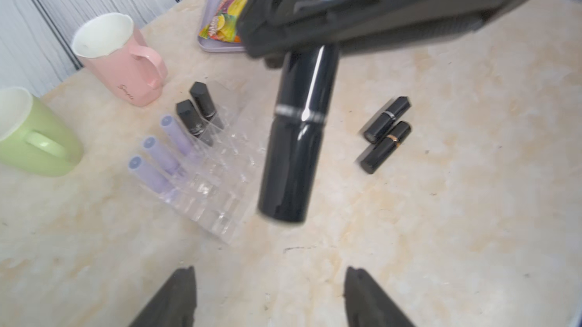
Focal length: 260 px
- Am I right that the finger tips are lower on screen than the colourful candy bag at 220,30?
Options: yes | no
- yes
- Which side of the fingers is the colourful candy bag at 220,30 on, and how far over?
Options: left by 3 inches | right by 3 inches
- left by 3 inches
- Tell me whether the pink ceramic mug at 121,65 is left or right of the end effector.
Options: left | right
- left
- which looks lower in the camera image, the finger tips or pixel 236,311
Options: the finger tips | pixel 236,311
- pixel 236,311
